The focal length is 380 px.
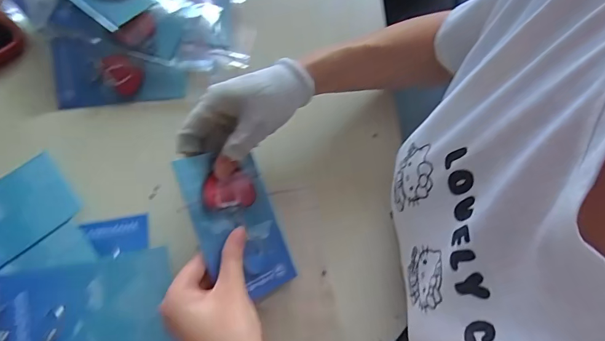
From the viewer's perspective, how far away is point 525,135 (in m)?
0.213

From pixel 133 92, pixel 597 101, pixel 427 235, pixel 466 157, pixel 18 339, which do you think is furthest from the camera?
pixel 133 92

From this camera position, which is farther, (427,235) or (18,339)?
(18,339)

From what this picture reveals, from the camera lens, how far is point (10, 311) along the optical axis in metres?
0.318

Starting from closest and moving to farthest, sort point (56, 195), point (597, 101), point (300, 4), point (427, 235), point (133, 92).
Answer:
point (597, 101)
point (427, 235)
point (56, 195)
point (133, 92)
point (300, 4)

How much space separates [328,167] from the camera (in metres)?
0.417

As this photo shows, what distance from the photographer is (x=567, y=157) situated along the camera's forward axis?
184 mm

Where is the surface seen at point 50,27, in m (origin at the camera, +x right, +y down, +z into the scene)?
(-0.284, -0.161, 0.429)

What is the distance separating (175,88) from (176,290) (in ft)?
0.797

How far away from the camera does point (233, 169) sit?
0.340 metres

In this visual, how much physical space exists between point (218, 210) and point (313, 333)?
142 mm

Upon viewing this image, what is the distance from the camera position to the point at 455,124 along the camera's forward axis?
0.270 metres

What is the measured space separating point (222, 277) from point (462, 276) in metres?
0.173

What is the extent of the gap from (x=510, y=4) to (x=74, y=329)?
0.421 meters

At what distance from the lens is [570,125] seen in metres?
0.185

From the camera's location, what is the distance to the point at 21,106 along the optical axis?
1.353ft

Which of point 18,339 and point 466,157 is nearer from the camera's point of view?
point 466,157

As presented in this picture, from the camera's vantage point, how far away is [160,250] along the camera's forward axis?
0.350m

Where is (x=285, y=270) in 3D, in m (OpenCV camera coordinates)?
(-0.016, 0.093, 0.357)

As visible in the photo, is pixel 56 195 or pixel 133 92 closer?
pixel 56 195

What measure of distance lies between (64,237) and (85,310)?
0.071 meters

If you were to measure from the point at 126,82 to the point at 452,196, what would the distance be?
1.177 feet

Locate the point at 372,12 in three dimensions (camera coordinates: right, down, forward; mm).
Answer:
(229, -513, 1251)
